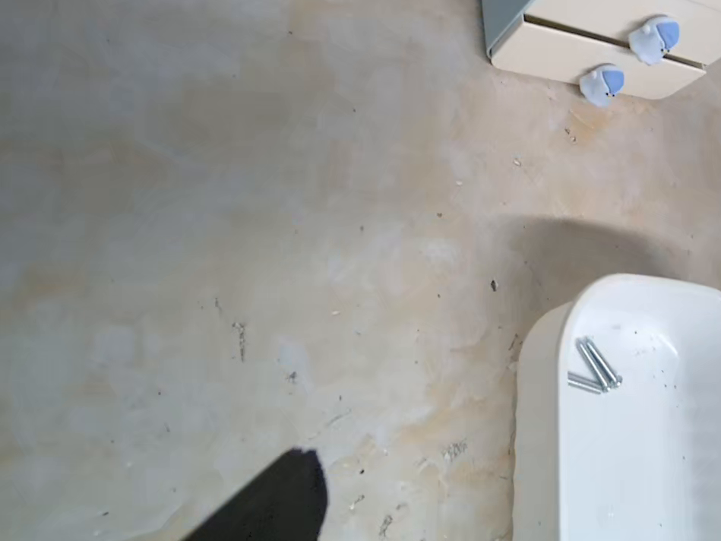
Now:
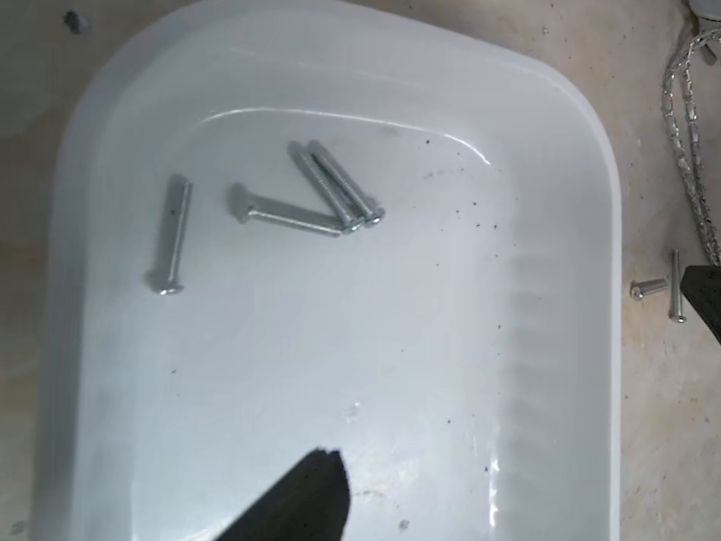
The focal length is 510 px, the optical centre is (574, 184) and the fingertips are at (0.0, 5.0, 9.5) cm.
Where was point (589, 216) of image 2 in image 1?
out of view
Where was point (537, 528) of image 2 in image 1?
out of view
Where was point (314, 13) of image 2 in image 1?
[623, 281]
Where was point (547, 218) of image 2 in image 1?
[710, 382]
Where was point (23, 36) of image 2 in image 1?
[477, 294]
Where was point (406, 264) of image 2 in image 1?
[631, 411]
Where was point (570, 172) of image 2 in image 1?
out of view
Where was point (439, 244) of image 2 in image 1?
[646, 398]
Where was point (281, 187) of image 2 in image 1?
[574, 364]
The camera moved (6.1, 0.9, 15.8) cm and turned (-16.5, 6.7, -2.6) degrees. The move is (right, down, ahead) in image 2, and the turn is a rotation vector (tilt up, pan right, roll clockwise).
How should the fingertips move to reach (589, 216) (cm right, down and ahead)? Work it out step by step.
Match in image 1: out of view, so can't triangulate
Estimated depth ~ 20.6 cm
Right of the camera = (x - centre x) * depth / focal length = (589 - 574) * 20.6 / 510 = 0.6 cm
Down from the camera = (y - centre y) * depth / focal length = (216 - 184) * 20.6 / 510 = 1.3 cm
Offset = (right, down, depth) - fingertips = (0.6, 1.3, 20.6) - (0.0, 5.0, 9.5) = (0.6, -3.7, 11.1) cm
Between the fingers? no
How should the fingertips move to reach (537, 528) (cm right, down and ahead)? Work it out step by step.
Match in image 1: out of view, so can't triangulate
Estimated depth ~ 21.5 cm
Right of the camera ~ -1.6 cm
Down from the camera ~ 13.6 cm
Offset = (right, down, depth) - fingertips = (-1.6, 13.6, 21.5) - (0.0, 5.0, 9.5) = (-1.6, 8.6, 12.0) cm
Between the fingers? no
